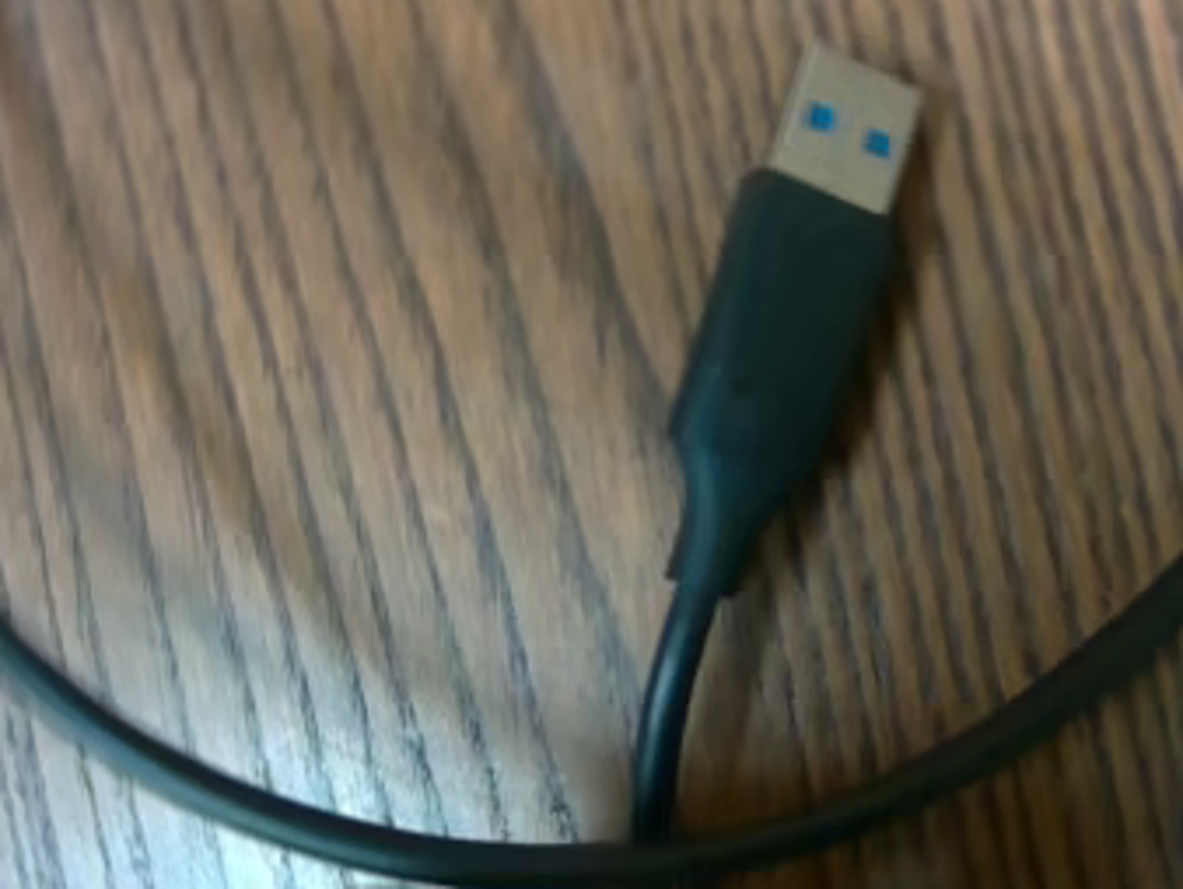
Prompt: Next: overall length of the USB plug at pixel [810, 250].
Response: Roughly 2.0 in

Prompt: What would you say the width of the USB plug at pixel [810, 250] is?
Response: Roughly 0.6 in

Prompt: Estimate the distance from the camera to the USB plug at pixel [810, 250].
Response: Roughly 4.0 in

